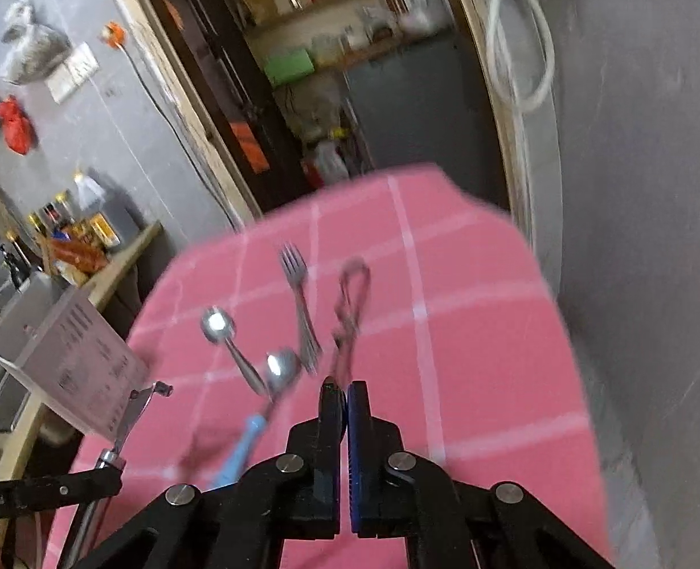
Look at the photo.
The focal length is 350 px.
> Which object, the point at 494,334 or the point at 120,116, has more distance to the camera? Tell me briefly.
The point at 120,116 is farther.
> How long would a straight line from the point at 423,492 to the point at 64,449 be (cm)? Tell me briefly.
Straight line: 82.8 centimetres.
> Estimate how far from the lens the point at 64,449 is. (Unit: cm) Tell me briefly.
About 50.4 centimetres.
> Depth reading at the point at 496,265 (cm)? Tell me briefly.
Looks like 25.9 centimetres.
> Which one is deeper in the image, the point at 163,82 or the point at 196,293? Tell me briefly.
The point at 163,82 is more distant.
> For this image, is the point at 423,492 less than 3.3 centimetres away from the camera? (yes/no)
No
